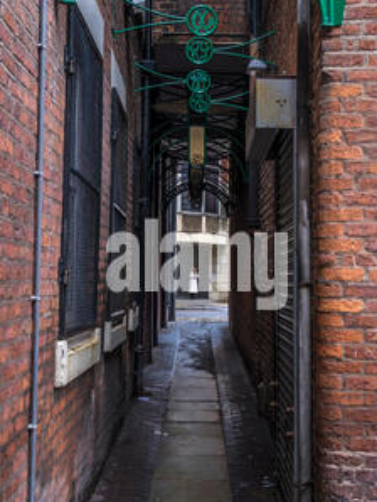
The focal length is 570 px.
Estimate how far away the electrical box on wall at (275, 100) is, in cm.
387.1
